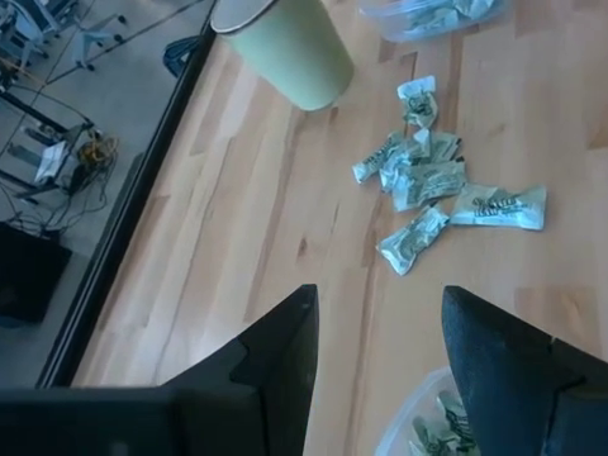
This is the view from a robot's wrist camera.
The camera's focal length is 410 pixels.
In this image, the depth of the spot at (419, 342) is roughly 0.26 metres.
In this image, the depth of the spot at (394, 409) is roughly 0.25 metres.
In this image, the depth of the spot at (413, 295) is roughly 0.27 metres.
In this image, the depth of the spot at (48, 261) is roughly 2.40 metres.
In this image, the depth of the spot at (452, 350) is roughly 0.09 metres.
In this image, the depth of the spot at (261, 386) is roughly 0.06 metres.
